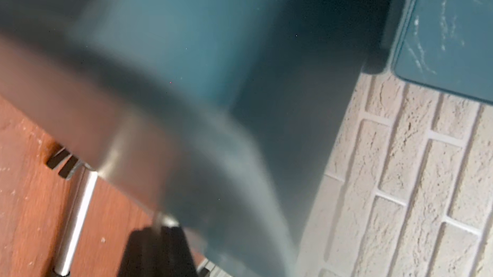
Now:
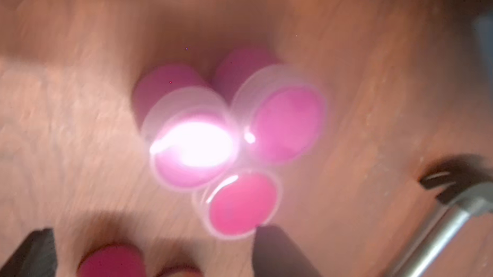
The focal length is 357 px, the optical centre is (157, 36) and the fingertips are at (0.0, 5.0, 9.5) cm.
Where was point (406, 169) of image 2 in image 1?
[27, 157]
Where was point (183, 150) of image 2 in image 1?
out of view
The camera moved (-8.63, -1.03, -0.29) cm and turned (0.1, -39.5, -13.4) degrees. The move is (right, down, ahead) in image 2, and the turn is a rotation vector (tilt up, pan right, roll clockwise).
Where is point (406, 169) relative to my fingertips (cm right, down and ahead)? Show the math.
Match in image 1: (27, 157)
Lens distortion: small
With the camera's turn undone = (27, 157) rotated by (-0.1, 39.5, 13.4) degrees = (256, 151)
Parallax in x = 256 - 406 = -150 px
Pixels from centre = 256 - 157 = 99 px
Depth = (focal length × move right - pixels from centre × move ahead) / parallax = (357 × (-8.63) - 99 × (-0.29)) / (-150) = (-3080.91 - (-28.71)) / (-150) = -3052.2 / (-150) = 20.3 cm
Right of the camera ≈ 14.2 cm
Down from the camera ≈ 7.1 cm
From the fingertips = (right, down, depth) - fingertips = (14.2, 7.1, 20.3) - (0.0, 5.0, 9.5) = (14.2, 2.1, 10.8) cm
Between the fingers? no
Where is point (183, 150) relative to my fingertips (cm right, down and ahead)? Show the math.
Match in image 1: out of view, so can't triangulate
Estimated depth ≈ 11.8 cm
Right of the camera ≈ 0.8 cm
Down from the camera ≈ 3.5 cm
From the fingertips = (right, down, depth) - fingertips = (0.8, 3.5, 11.8) - (0.0, 5.0, 9.5) = (0.8, -1.5, 2.3) cm
Between the fingers? no
